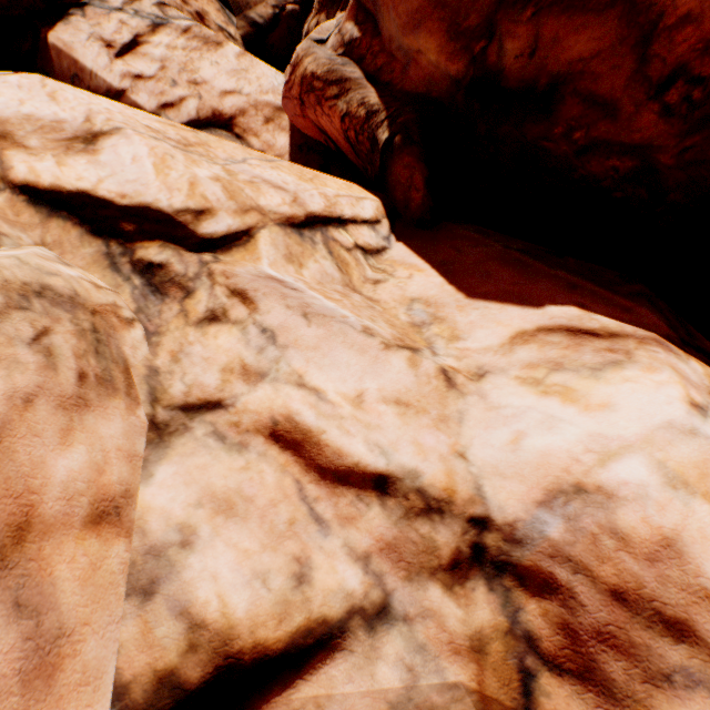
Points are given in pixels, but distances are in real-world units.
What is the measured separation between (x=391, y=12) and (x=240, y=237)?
18.6ft

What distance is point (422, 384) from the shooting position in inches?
180

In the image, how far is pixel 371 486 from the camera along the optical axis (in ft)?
13.1

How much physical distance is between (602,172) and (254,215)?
612 centimetres

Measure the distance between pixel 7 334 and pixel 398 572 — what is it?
456 cm

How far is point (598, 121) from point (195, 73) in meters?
11.6

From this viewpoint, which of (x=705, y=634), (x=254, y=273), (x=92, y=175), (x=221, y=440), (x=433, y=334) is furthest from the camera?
(x=92, y=175)

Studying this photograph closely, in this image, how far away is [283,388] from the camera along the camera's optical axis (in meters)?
4.75

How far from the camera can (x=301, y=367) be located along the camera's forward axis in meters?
4.86

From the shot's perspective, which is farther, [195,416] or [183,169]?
[183,169]

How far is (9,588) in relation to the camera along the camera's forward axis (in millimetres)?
2592

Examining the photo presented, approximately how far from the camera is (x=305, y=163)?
10.7m

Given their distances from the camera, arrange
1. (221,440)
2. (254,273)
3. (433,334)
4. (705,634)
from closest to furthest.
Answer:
1. (705,634)
2. (221,440)
3. (433,334)
4. (254,273)

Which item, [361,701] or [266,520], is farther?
[266,520]

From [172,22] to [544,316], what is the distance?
585 inches

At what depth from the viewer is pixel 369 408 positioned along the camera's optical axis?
448 cm

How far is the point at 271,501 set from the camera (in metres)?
3.96

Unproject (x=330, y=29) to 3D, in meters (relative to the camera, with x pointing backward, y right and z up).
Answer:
(-9.64, -0.68, 8.84)

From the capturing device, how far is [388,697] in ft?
9.86

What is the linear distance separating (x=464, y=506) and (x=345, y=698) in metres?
1.94

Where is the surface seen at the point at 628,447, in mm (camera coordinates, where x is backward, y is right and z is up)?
(-3371, 2597, -880)

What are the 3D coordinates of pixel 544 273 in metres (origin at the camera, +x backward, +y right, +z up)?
(-5.54, 2.95, 1.27)

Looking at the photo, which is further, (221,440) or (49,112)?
(49,112)
